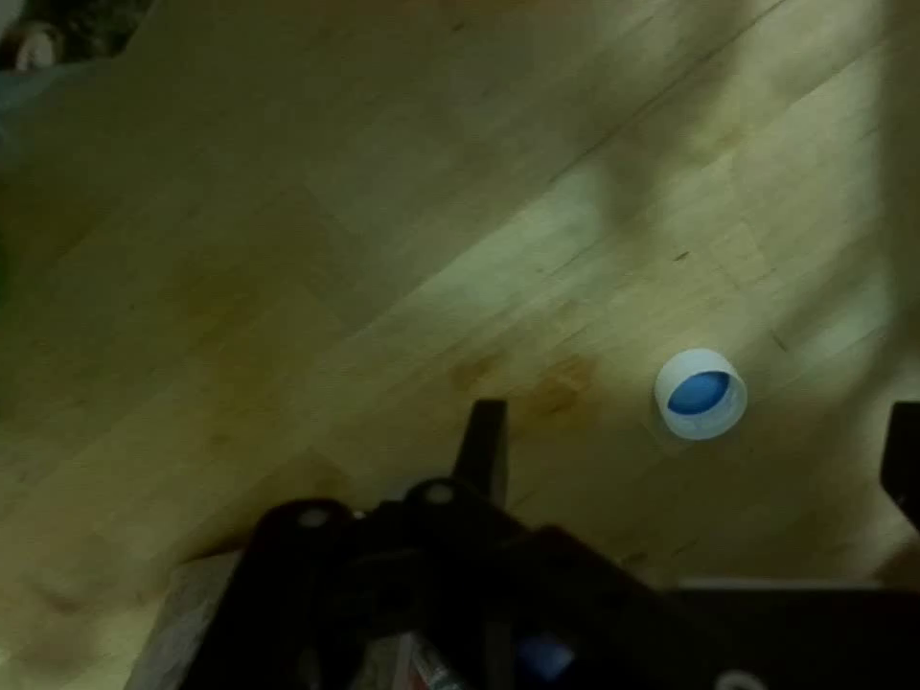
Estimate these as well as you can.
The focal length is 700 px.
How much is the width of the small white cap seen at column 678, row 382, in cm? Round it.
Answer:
approximately 3 cm
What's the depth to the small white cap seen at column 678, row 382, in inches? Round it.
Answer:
approximately 10 in
